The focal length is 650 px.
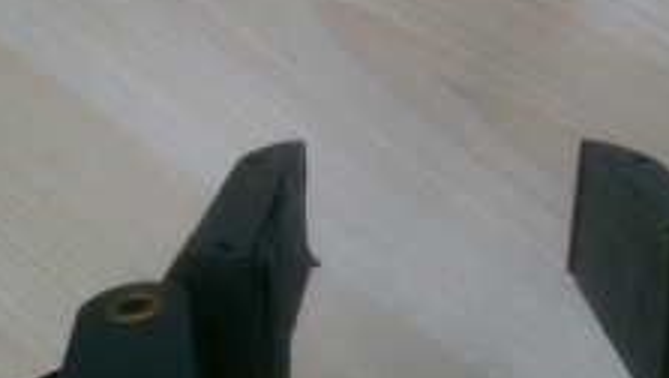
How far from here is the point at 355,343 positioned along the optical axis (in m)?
0.155

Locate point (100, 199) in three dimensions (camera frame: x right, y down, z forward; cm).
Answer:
(-6.0, 0.2, 17.4)

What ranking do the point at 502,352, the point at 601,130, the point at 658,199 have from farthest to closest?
the point at 601,130, the point at 502,352, the point at 658,199

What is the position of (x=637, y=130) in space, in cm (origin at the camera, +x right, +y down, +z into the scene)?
(8.2, -1.6, 17.1)

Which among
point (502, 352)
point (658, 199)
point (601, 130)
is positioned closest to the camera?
point (658, 199)

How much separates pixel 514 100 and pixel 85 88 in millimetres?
121

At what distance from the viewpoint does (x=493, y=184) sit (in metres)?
0.168

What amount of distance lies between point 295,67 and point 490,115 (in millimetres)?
57

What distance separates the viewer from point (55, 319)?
0.162 meters

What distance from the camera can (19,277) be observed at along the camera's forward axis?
0.548ft

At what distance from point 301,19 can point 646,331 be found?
14.1cm

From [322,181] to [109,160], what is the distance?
0.188ft

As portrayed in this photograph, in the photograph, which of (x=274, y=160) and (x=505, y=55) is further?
(x=505, y=55)

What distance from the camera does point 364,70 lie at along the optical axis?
184mm

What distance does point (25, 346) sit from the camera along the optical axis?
160 millimetres

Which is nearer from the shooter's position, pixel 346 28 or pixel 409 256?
pixel 409 256

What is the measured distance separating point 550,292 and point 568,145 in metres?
0.041

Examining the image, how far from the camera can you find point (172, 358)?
0.063 metres

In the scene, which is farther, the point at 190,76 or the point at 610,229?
the point at 190,76

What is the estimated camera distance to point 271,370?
0.078 meters

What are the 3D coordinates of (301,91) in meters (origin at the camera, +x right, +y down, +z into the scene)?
(-0.009, -0.027, 0.183)

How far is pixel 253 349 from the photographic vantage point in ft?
0.247

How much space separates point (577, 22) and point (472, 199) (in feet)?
0.217
